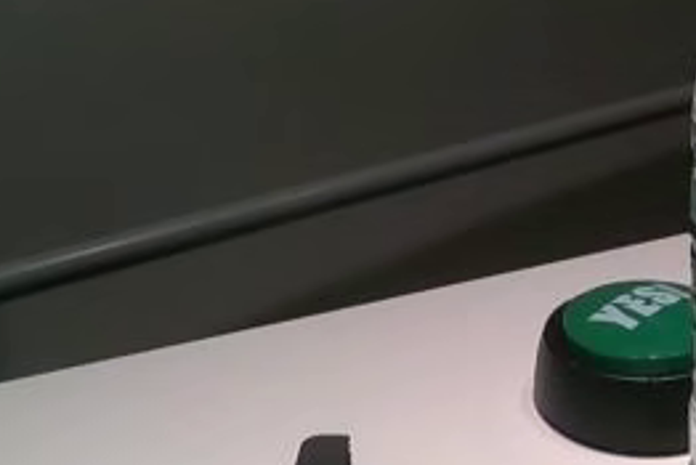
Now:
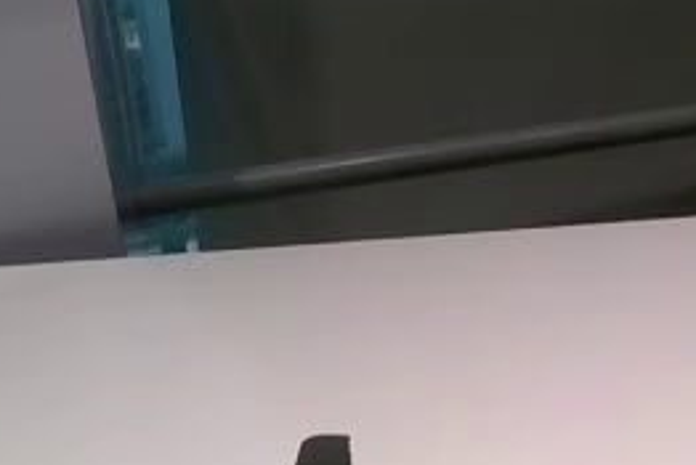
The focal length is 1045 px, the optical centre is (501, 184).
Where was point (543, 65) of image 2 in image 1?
[215, 138]
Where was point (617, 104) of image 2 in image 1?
[303, 170]
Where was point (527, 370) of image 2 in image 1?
out of view
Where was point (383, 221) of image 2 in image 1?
[58, 327]
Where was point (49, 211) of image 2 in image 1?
out of view
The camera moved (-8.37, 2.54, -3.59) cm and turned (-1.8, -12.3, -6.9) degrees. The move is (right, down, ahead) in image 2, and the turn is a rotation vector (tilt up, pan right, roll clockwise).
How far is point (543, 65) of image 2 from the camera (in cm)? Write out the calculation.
Match in image 1: (215, 138)
Lens distortion: small
Corrected for the turn = (215, 138) rotated by (1.8, 12.3, 6.9) degrees = (454, 87)
Shift in x = 454 - 543 = -89 px
Pixels from centre = 454 - 501 = -47 px
Depth = (focal length * move right - pixels from centre * move ahead) / shift = (1045 * (-8.37) - (-47) * (-3.59)) / (-89) = (-8746.65 - 168.73) / (-89) = -8915.38 / (-89) = 100.2 cm
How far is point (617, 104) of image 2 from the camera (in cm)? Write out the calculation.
Match in image 1: (303, 170)
Lens distortion: small
Corrected for the turn = (303, 170) rotated by (1.8, 12.3, 6.9) degrees = (534, 128)
Shift in x = 534 - 617 = -83 px
Pixels from centre = 534 - 501 = 33 px
Depth = (focal length * move right - pixels from centre * move ahead) / shift = (1045 * (-8.37) - 33 * (-3.59)) / (-83) = (-8746.65 - (-118.47)) / (-83) = -8628.18 / (-83) = 104.0 cm
